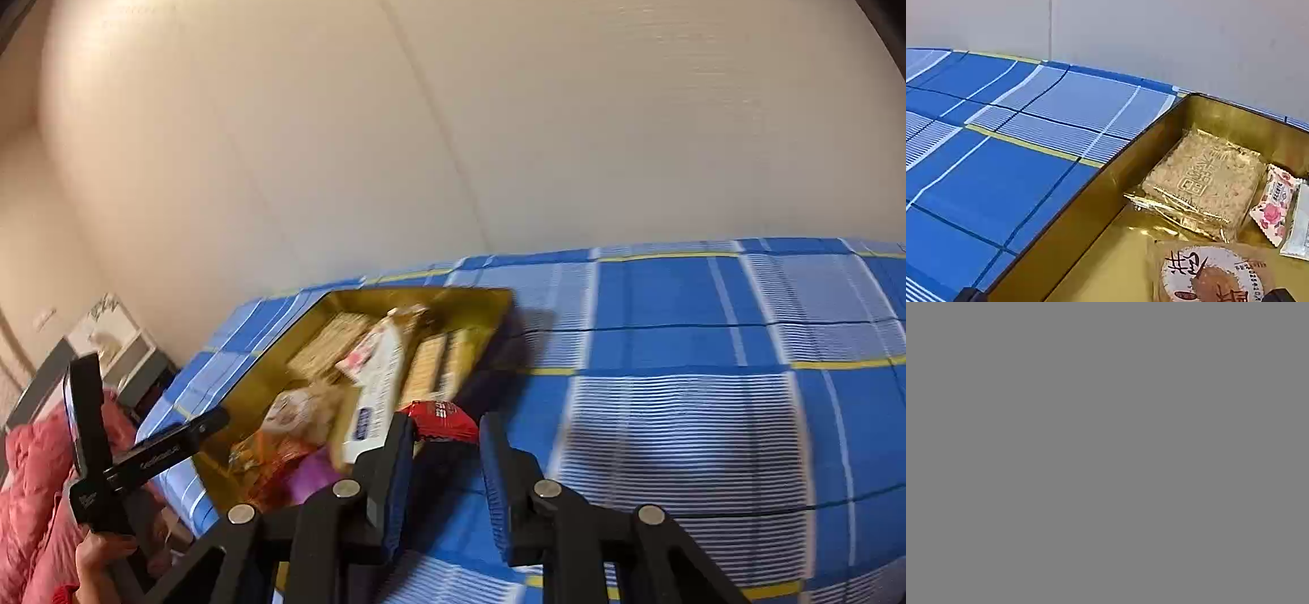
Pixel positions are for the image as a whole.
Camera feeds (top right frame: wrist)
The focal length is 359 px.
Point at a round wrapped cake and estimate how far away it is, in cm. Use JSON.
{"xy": [1211, 289], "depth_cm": 18.5}
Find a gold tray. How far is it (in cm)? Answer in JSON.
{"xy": [1069, 225], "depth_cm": 19.3}
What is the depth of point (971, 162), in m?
0.288
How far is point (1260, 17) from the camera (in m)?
0.362
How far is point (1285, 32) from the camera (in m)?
0.361
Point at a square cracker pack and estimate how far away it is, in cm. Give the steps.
Location: (1202, 186)
Edge pixels: (1160, 161), (1250, 204)
Size in the image = sqrt((1250 - 1160)^2 + (204 - 161)^2) = 100 px
Actual size: about 7.4 cm
Depth = focal length * actual size / size in the image = 359 * 7.4 / 100 = 26.6 cm
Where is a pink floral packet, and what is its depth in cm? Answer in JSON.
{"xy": [1273, 201], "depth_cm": 25.5}
